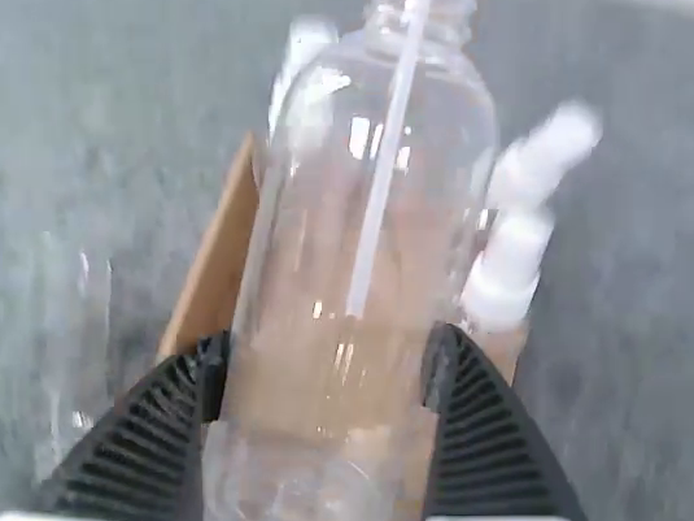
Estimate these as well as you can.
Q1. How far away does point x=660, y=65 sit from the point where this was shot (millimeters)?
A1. roughly 405 mm

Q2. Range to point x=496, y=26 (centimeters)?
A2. roughly 41.6 cm

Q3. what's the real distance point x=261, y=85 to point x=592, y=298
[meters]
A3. roughly 0.246 m

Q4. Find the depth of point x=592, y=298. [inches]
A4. roughly 13.0 in

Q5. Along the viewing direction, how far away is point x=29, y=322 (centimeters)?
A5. roughly 32.4 cm

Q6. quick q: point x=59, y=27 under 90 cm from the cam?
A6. yes

